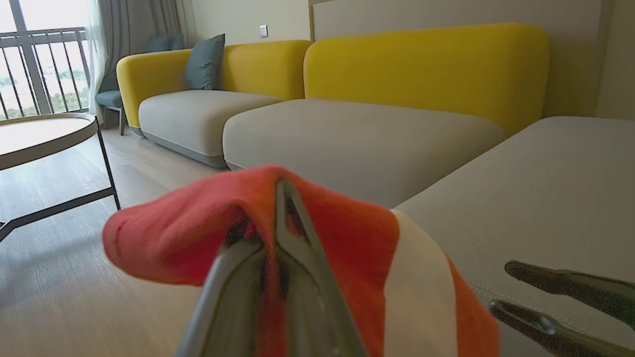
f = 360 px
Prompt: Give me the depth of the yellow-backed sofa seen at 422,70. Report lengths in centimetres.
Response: about 151.6 cm

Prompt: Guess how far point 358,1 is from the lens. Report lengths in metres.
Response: about 1.972 m

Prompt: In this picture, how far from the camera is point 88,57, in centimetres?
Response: about 299.9 cm

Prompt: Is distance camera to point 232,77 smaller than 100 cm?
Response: nope

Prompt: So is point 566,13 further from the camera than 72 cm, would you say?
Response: yep

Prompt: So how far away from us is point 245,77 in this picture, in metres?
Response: about 2.343 m

